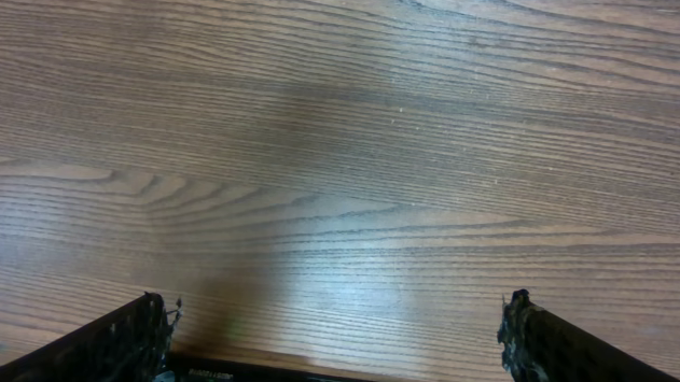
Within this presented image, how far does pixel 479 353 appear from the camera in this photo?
1.143 ft

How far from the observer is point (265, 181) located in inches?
11.89

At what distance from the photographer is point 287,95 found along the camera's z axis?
27.5 centimetres

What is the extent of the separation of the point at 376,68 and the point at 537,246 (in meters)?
0.206

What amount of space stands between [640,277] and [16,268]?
60.1cm

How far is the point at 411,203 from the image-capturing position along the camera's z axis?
11.75 inches

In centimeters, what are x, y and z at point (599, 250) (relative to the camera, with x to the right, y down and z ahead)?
(22.4, 5.1, 29.9)

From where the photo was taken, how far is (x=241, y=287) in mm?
343

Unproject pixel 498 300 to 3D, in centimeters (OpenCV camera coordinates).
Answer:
(14.8, 10.3, 32.5)

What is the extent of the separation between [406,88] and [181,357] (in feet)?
1.126

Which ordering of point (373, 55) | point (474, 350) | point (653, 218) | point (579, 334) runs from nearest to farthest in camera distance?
1. point (579, 334)
2. point (373, 55)
3. point (653, 218)
4. point (474, 350)

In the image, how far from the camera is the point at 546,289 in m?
0.317

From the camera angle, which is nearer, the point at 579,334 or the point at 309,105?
the point at 579,334

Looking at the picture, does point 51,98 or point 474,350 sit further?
point 474,350

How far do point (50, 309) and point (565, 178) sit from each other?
0.523 meters

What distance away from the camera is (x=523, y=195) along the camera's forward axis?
11.34 inches

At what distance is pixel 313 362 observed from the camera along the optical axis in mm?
370

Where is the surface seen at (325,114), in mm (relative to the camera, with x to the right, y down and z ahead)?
(-11, -61, 278)

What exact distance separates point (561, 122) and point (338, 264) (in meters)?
0.217

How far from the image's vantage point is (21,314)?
0.381 m

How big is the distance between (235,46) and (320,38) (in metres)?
0.066

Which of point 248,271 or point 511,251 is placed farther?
point 248,271

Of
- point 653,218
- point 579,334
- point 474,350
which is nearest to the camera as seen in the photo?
point 579,334
